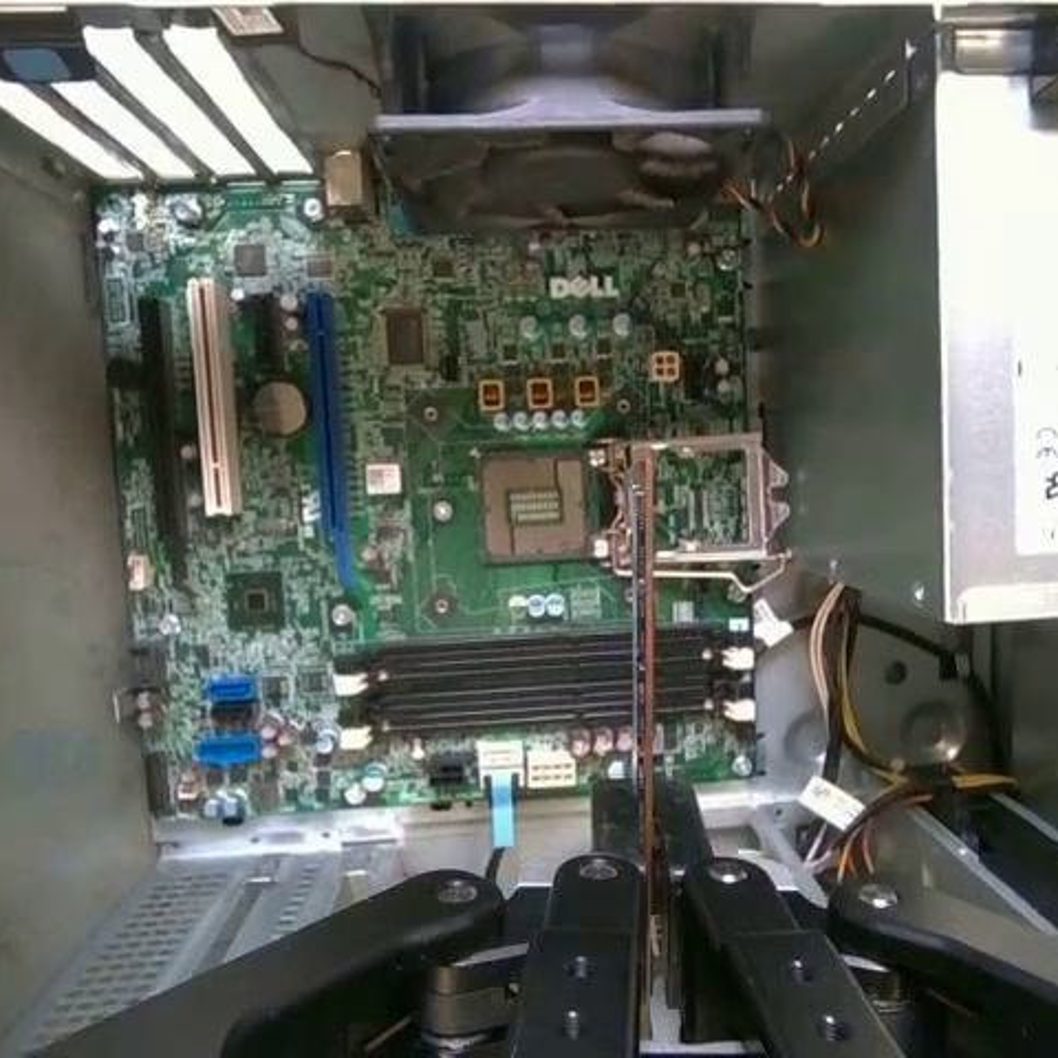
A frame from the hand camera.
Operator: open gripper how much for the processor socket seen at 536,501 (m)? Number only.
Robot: 0.040
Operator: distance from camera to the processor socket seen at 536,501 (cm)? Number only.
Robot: 34.3
